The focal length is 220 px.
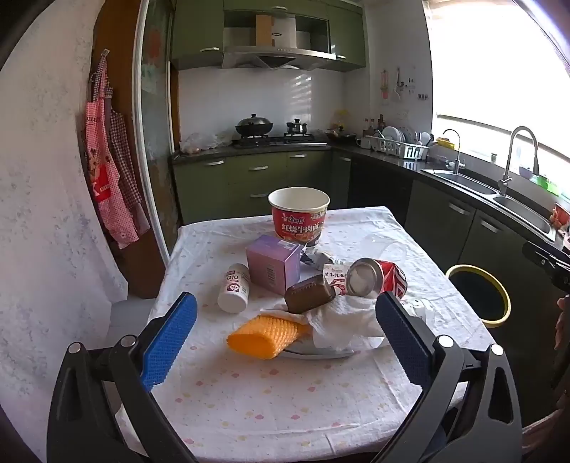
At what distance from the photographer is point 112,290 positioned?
877 mm

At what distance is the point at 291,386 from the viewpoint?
225 mm

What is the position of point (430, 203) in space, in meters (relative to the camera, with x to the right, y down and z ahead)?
(0.726, -0.155, 0.893)

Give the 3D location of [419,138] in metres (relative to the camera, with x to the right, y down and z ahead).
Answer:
(1.011, -0.717, 1.275)

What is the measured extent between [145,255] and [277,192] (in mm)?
977

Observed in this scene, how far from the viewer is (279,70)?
170.0 centimetres

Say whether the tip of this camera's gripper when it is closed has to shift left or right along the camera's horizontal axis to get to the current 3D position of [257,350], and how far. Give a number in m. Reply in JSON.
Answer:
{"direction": "left", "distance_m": 0.024}

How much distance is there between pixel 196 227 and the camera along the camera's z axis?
0.554 meters

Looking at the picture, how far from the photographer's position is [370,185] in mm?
1337

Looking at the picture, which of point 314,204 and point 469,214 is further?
point 469,214

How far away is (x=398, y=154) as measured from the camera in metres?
1.293

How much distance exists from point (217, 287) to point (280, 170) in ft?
4.641

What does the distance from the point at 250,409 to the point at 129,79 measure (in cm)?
123.9

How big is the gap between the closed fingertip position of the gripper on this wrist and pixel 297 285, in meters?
0.160

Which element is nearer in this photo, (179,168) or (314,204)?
(314,204)

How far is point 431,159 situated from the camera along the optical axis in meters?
1.273

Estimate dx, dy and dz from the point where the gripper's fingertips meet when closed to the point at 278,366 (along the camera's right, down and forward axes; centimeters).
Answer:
(-0.5, 13.8, 12.2)

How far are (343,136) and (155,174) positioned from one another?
5.047 feet

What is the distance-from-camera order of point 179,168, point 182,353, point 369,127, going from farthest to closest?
point 369,127
point 179,168
point 182,353

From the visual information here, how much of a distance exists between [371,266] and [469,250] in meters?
0.812

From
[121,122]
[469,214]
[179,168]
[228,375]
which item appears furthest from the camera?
[179,168]

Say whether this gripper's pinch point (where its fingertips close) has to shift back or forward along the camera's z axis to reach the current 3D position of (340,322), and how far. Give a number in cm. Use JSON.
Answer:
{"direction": "forward", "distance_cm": 10.6}

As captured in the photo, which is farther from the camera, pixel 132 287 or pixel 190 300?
pixel 132 287

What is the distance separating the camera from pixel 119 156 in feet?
2.617

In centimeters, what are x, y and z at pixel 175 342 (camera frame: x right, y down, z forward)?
(-4.7, 4.7, 8.0)

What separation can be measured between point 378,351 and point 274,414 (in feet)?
0.549

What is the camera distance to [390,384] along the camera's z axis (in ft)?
0.688
